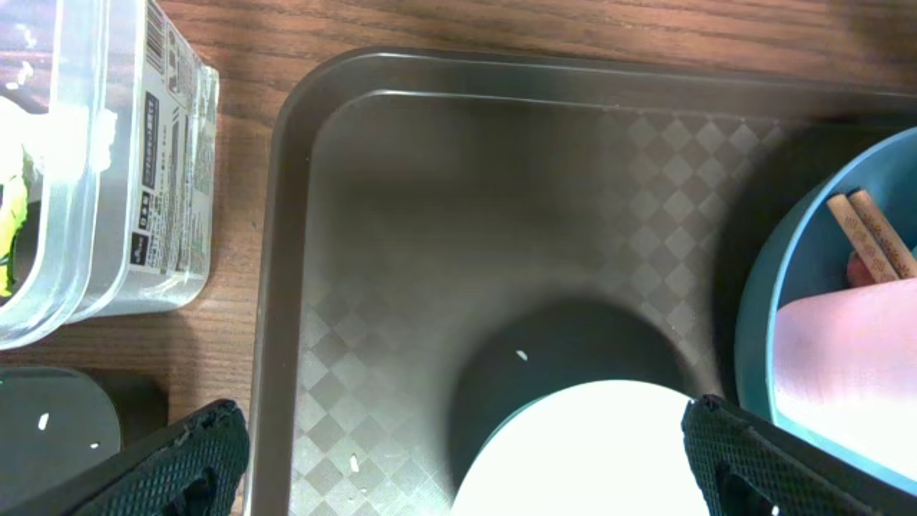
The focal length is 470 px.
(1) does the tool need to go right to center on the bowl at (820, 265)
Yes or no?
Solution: Yes.
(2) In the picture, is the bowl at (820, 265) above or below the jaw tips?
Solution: The bowl at (820, 265) appears above the jaw tips in the picture.
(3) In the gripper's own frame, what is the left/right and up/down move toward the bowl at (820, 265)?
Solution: You'd move 17.1 centimetres to the right and 2.7 centimetres down.
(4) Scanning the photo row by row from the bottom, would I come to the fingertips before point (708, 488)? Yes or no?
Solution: No.
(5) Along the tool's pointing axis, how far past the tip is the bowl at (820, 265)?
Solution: 12.6 centimetres ahead.
